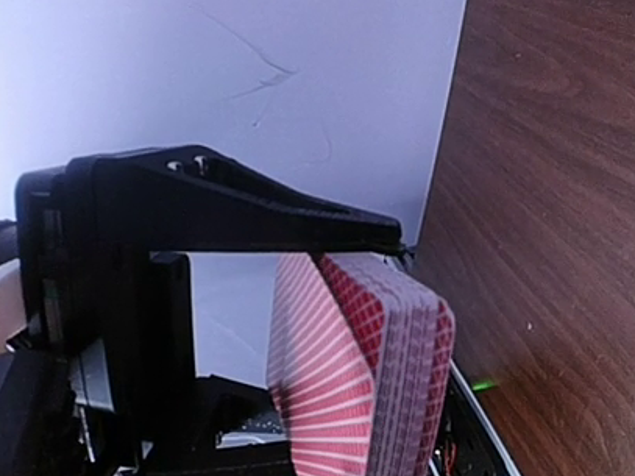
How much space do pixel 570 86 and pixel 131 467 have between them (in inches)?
12.72

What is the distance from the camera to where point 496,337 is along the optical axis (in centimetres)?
40.4

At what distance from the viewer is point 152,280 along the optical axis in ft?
0.52

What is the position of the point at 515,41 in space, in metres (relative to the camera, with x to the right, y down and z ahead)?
(0.150, -0.150, 0.366)

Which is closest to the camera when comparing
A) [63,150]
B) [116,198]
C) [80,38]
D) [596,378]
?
[116,198]

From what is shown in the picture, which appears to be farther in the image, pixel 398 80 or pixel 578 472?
pixel 398 80

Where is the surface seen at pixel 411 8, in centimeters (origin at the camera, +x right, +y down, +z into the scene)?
(8.9, -22.2, 47.5)

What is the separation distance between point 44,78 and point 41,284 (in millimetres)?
417

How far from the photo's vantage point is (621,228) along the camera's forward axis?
0.27 m

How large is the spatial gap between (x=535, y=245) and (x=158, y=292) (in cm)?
27.9

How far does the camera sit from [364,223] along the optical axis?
0.14m

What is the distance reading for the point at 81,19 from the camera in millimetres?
435

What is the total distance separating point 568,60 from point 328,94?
0.26 metres

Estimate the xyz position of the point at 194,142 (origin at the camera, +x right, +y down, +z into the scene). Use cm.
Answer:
(-12.6, -9.6, 52.4)

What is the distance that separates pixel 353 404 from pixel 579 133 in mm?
273

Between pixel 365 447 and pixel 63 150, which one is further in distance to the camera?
pixel 63 150

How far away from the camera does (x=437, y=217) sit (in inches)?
20.05

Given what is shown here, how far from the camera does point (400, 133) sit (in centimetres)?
55.1

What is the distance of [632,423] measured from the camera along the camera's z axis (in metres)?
0.25

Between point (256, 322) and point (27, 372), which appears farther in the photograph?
point (256, 322)

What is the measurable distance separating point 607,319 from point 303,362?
0.22 meters

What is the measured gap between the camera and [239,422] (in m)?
0.18

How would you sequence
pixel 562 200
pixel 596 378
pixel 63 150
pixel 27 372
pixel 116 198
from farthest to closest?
pixel 63 150 → pixel 562 200 → pixel 596 378 → pixel 116 198 → pixel 27 372
